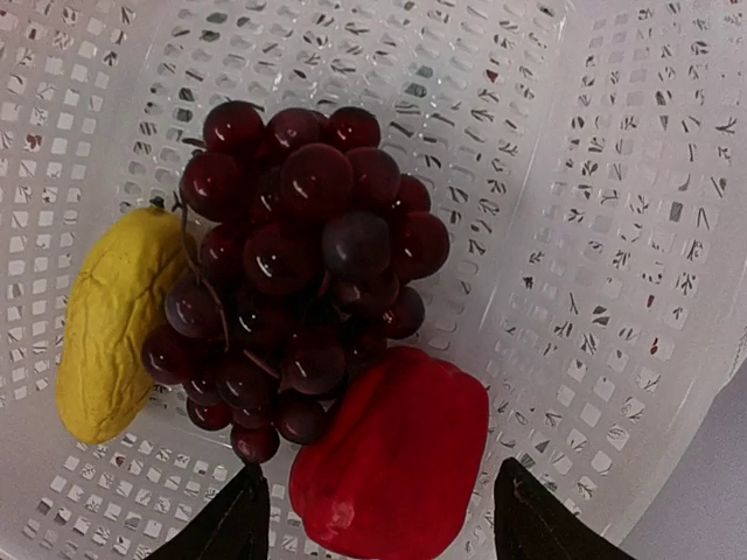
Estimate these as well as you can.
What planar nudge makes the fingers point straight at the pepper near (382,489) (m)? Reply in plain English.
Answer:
Jog 0.001 m to the right and 0.029 m down.
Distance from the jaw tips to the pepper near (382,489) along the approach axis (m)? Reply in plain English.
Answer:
0.017 m more.
